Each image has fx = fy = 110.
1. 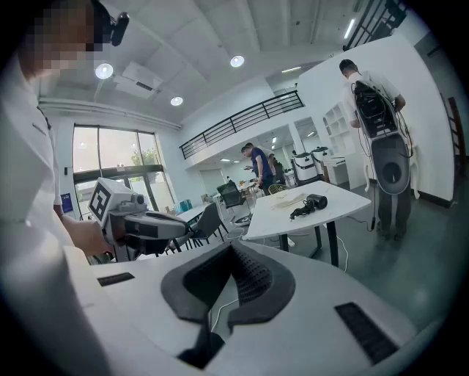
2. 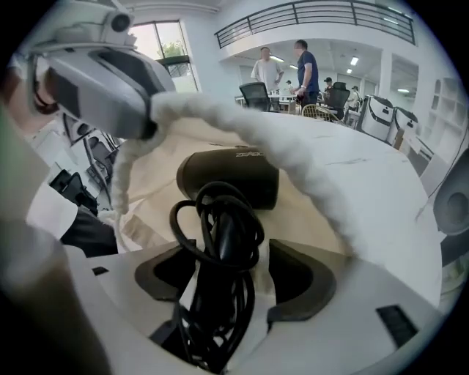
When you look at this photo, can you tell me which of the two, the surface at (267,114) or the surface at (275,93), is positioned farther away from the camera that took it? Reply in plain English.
It's the surface at (275,93).

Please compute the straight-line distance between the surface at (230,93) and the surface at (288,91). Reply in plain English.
About 3.95 metres.

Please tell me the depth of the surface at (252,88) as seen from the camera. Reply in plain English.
That's 1.42 metres.

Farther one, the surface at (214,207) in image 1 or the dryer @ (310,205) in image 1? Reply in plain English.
My answer is the surface at (214,207) in image 1.

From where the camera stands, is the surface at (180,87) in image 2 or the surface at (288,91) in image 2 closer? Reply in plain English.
The surface at (288,91) in image 2 is nearer.

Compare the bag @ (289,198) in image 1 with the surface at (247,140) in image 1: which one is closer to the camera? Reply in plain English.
The closer one is the bag @ (289,198) in image 1.

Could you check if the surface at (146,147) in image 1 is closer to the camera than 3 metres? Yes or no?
no

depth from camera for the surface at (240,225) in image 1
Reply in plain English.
Somewhere near 2.38 metres.

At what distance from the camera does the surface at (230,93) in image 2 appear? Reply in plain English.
4.21 metres.

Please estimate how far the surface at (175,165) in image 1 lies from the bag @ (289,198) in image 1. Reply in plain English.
Roughly 5.51 metres.

